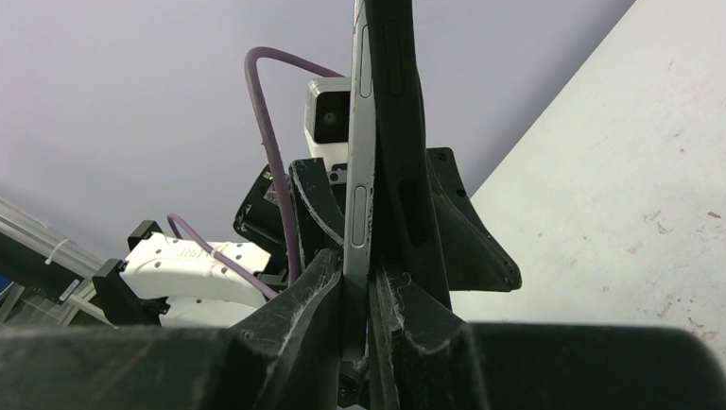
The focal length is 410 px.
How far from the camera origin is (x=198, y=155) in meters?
0.726

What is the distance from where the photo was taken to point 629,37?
62.6 cm

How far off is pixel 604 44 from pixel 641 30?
2.64 inches

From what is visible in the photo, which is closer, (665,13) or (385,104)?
(385,104)

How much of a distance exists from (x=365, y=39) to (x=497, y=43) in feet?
2.270

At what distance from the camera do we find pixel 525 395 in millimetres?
30

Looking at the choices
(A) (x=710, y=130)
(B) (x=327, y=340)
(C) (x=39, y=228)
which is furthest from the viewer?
(C) (x=39, y=228)

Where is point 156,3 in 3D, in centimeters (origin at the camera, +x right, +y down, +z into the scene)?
(-32.8, -32.1, 64.4)

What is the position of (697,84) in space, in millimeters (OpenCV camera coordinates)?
(375, -135, 455)

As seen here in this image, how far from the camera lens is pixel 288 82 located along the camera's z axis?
70.3 cm

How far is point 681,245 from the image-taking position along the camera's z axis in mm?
361

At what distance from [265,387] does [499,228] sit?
60.8cm

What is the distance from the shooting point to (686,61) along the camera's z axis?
0.490m

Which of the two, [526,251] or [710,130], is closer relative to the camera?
[710,130]

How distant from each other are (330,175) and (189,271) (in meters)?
0.249

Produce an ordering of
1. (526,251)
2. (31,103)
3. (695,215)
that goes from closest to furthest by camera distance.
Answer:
1. (695,215)
2. (526,251)
3. (31,103)

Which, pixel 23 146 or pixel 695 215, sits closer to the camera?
pixel 695 215

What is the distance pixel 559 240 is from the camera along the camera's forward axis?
1.617 feet

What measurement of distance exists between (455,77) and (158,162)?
547mm

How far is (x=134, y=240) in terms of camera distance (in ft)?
1.579

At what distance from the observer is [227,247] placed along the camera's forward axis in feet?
1.451

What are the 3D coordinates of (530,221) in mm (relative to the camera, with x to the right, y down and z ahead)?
(230, 23, 561)

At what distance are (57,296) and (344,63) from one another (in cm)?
79.2
